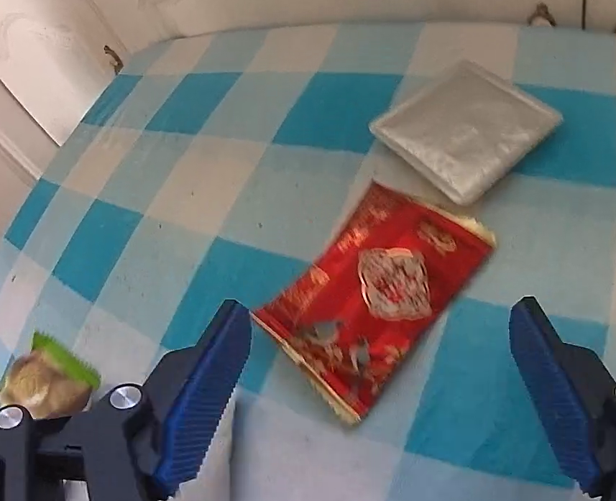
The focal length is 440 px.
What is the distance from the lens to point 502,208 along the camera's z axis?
0.513ft

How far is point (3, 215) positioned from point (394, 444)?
0.801 metres

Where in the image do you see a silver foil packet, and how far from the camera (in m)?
(468, 131), 0.171 m

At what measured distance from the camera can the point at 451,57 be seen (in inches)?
8.13

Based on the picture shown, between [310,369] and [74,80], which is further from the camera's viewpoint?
[74,80]

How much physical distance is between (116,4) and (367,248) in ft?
1.120

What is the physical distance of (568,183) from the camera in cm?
15.0

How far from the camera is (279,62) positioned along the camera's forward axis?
0.847 feet

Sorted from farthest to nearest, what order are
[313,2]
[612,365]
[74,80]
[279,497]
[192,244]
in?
[74,80], [313,2], [192,244], [279,497], [612,365]

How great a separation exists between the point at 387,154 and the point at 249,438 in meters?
0.131

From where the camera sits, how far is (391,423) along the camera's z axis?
5.29 inches

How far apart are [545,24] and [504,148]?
106mm

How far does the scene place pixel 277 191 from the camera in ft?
0.665

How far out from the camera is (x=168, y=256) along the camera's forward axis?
20.9 cm

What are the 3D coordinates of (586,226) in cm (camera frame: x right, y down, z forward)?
(10.1, -0.6, 13.9)

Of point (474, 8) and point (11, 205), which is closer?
point (474, 8)

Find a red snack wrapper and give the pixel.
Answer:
[382,300]

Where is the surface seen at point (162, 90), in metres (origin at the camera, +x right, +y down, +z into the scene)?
(-0.110, -0.112, 0.297)

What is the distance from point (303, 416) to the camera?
0.481ft
